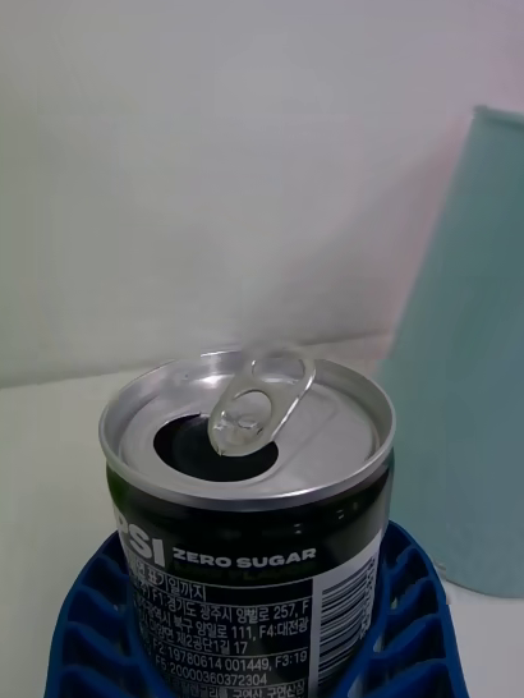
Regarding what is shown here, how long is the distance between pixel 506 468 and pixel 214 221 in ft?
0.79

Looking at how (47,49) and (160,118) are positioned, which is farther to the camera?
(160,118)

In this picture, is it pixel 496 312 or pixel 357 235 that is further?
pixel 357 235

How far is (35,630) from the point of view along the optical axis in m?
0.21

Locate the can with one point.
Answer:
[248,460]

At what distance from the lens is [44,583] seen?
0.23m

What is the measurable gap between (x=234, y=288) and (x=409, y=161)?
0.18 m

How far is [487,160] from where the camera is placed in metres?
0.21

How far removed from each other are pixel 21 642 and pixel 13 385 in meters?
0.18

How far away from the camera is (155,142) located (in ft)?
1.00

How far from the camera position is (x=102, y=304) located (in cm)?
34.4

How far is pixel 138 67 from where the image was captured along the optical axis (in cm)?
27.9

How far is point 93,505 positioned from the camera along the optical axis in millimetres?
269

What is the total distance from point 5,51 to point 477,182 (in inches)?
9.12

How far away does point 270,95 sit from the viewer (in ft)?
1.07

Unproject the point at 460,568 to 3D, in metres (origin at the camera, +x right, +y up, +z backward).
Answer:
(0.108, -0.119, -0.268)

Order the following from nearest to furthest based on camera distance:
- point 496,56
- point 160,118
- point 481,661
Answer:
point 481,661 < point 160,118 < point 496,56

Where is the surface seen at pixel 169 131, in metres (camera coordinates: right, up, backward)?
(-0.056, 0.132, -0.305)
